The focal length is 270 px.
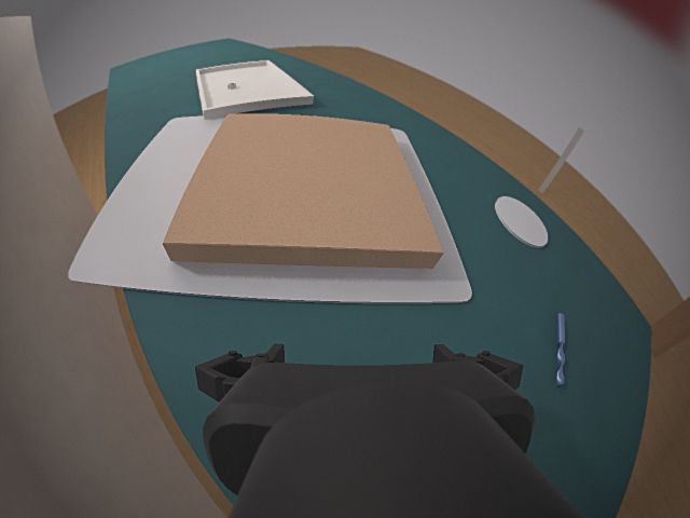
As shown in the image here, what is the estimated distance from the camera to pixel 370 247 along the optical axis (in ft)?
0.68

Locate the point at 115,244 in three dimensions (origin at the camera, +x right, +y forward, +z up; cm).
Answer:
(-21.3, 19.2, 1.4)

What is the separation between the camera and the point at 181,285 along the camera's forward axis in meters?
0.18

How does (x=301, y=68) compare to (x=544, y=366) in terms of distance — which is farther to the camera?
(x=301, y=68)

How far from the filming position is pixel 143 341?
6.08 inches

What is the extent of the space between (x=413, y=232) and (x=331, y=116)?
283 millimetres

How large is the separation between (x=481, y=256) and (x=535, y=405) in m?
0.16

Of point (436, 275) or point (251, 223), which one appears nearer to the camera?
point (251, 223)

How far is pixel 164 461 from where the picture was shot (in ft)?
1.54

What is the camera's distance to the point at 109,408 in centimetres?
39.4

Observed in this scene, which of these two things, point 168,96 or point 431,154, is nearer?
point 431,154

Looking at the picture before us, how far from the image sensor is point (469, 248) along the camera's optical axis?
26.6cm

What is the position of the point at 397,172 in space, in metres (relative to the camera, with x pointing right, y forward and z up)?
(0.056, 0.279, 0.093)

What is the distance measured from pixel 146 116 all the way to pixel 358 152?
0.40 m

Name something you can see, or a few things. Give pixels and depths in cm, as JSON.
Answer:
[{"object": "tray", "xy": [247, 89], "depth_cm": 42.8}, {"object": "coaster", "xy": [521, 221], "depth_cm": 31.4}, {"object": "box", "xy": [303, 198], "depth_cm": 22.9}]

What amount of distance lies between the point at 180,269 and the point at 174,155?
18.1 centimetres

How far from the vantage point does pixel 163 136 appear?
0.998 ft

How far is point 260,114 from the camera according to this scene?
1.042 ft
